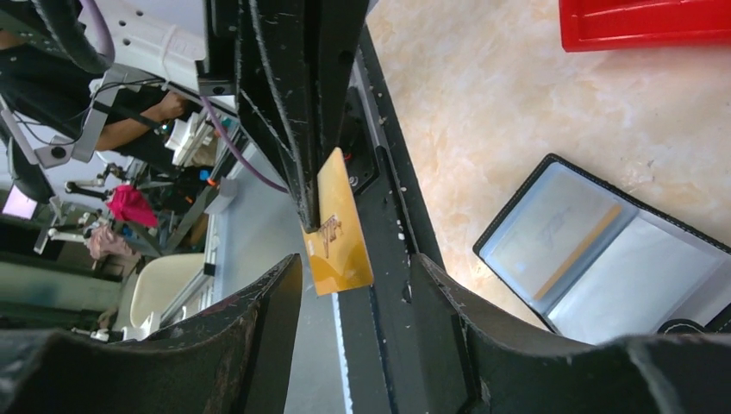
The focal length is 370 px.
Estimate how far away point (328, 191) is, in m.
0.171
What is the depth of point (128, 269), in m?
4.454
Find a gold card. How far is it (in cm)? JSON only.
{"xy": [336, 243], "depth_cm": 16.6}
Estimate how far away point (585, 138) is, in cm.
28.7
